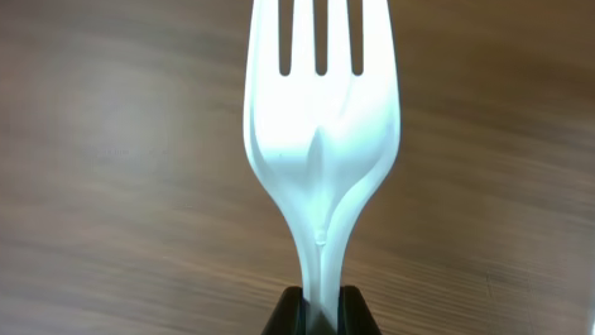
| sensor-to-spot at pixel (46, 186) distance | 9.4 in. |
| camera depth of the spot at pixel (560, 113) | 10.1 in. |
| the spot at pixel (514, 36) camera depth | 10.2 in. |
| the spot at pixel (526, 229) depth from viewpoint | 9.9 in. |
